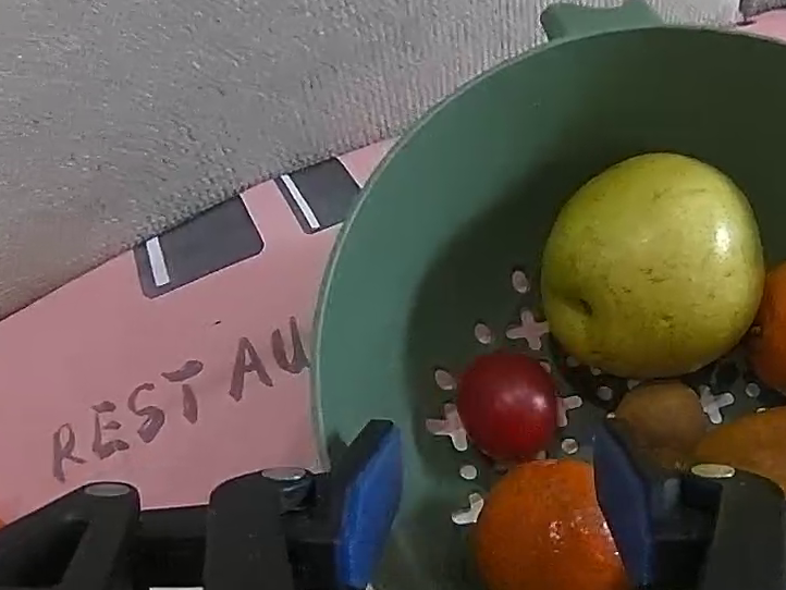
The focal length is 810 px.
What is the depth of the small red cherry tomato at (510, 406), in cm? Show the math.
Real size ≈ 2.8 cm
Edge pixels: (459, 416), (558, 397)
Size in pixels = √((558 − 459)² + (416 − 397)²) = 101 px
Distance = focal length × real size ÷ size in pixels = 810 × 2.8 ÷ 101 = 22.5 cm
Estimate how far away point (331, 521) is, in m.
0.10
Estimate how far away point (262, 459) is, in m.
0.23
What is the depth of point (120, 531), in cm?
8.2
